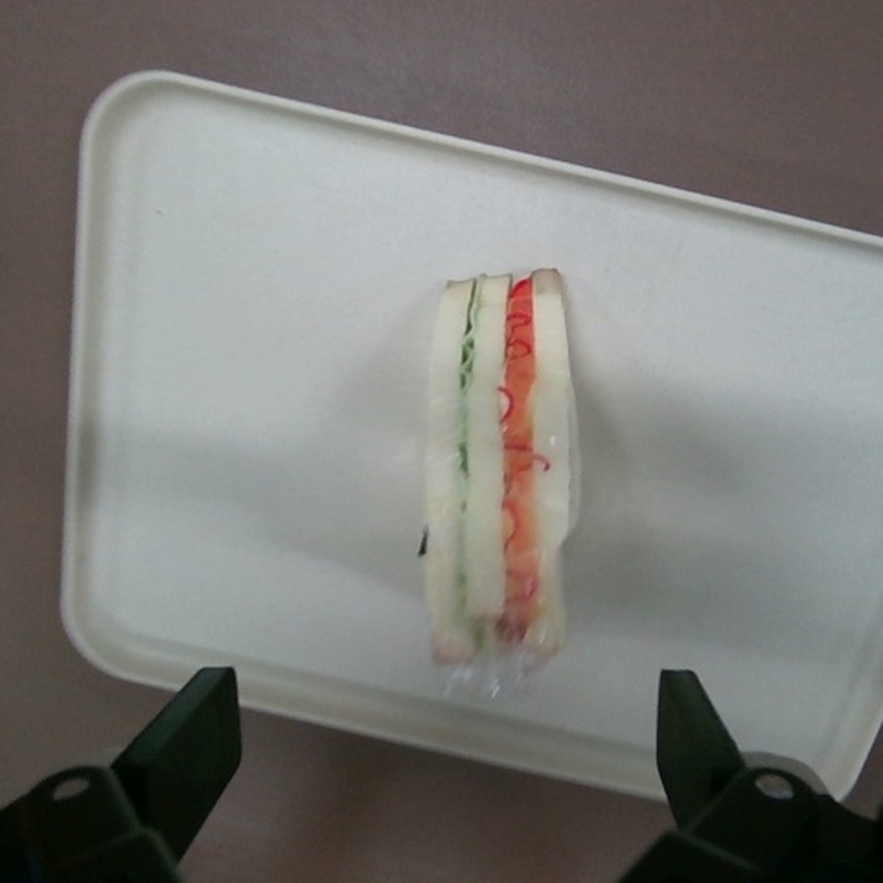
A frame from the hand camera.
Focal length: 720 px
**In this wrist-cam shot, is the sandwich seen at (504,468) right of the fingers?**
Yes

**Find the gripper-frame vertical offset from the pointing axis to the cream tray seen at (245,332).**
Up by 7.9 centimetres

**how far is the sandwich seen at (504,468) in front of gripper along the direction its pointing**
8.3 centimetres

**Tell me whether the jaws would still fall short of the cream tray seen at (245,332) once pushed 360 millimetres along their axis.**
No

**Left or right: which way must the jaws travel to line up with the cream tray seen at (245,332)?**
Left

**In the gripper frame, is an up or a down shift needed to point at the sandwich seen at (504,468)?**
Up

